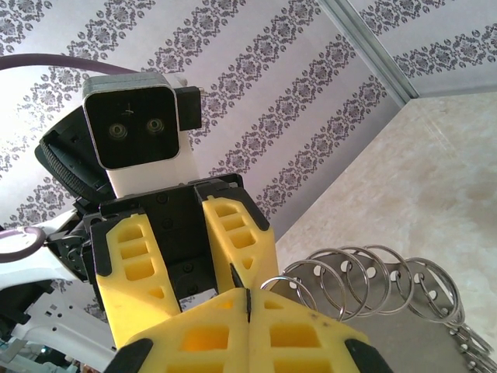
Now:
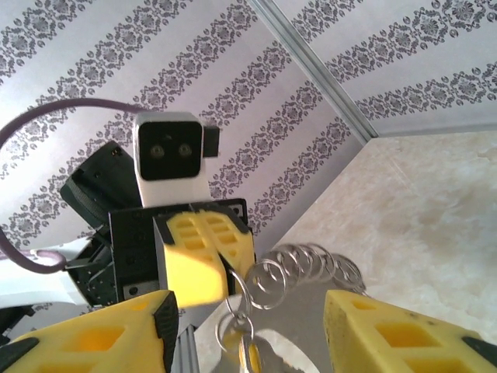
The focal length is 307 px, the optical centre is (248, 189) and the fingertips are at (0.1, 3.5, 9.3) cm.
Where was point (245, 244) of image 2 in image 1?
[265, 247]
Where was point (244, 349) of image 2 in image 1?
out of view
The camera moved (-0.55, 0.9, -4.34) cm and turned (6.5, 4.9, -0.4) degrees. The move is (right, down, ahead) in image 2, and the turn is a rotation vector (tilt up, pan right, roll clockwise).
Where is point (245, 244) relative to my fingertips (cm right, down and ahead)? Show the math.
In image 1: (265, 247)
Lens distortion: small
With the camera's turn undone = (265, 247) rotated by (-6.5, -4.9, 0.4) degrees = (238, 284)
Parallax in y = 284 - 244 = 40 px
Pixels from centre = 284 - 189 = 95 px
Depth = (focal length * move down - pixels from centre * move ahead) / parallax = (307 * 0.9 - 95 * (-4.34)) / 40 = (276.3 - (-412.3)) / 40 = 688.6 / 40 = 17.2 cm
Right of the camera = (x - centre x) * depth / focal length = (245 - 248) * 17.2 / 307 = -0.2 cm
Down from the camera = (y - centre y) * depth / focal length = (244 - 189) * 17.2 / 307 = 3.1 cm
Offset = (right, down, depth) - fingertips = (-0.2, 3.1, 17.2) - (0.1, 3.5, 9.3) = (-0.3, -0.4, 7.9) cm
Would closing now pinch that exact spot? no
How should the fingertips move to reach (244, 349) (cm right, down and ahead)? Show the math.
In image 1: out of view, so can't triangulate
Depth by eye ~ 14.3 cm
Right of the camera = (x - centre x) * depth / focal length = (244 - 248) * 14.3 / 307 = -0.2 cm
Down from the camera = (y - centre y) * depth / focal length = (349 - 189) * 14.3 / 307 = 7.5 cm
Offset = (right, down, depth) - fingertips = (-0.2, 7.5, 14.3) - (0.1, 3.5, 9.3) = (-0.3, 4.0, 5.0) cm
Would closing now pinch that exact spot? no
